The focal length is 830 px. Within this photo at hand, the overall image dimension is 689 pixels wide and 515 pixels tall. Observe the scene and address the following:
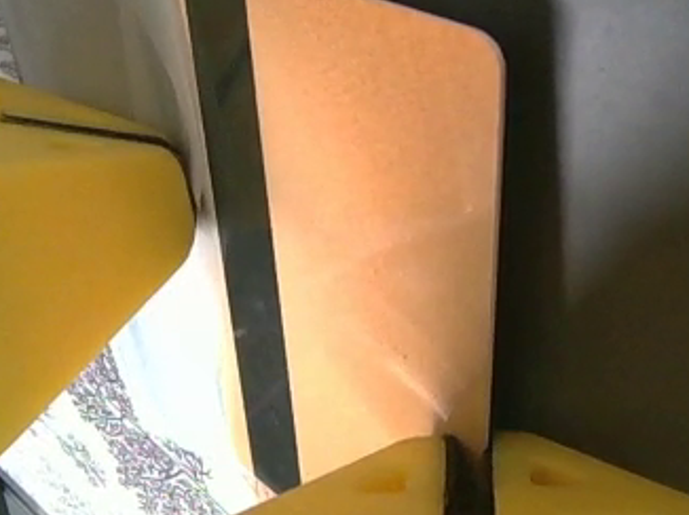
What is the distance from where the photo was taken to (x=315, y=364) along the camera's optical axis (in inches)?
4.54

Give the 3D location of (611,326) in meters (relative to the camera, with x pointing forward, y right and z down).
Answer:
(0.085, 0.028, 0.007)

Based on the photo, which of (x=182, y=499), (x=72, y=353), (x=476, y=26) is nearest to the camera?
(x=476, y=26)

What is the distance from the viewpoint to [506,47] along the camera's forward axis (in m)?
0.077

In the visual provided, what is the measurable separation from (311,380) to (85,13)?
0.065 metres

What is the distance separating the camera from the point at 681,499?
0.073m

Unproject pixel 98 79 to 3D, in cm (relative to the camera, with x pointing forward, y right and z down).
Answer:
(13.1, -3.8, -2.8)

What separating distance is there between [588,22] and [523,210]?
0.022 m

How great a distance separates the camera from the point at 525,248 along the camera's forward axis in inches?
3.45

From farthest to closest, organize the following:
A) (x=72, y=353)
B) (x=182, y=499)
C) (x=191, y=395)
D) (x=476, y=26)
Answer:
(x=182, y=499) > (x=191, y=395) > (x=72, y=353) > (x=476, y=26)

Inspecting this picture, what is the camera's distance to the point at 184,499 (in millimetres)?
201

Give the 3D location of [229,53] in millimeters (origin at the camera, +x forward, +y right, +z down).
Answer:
(99, -14, -24)

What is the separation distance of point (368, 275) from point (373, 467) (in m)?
0.022

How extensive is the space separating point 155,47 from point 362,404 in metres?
0.055

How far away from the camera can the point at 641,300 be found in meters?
0.082

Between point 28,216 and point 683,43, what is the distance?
2.72 inches

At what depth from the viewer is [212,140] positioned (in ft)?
0.362

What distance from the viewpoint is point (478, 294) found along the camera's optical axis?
8.5cm

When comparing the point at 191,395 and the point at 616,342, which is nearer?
the point at 616,342

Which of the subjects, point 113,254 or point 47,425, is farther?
point 47,425

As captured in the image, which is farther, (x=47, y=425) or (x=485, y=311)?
(x=47, y=425)

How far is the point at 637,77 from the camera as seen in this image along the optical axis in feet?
0.229
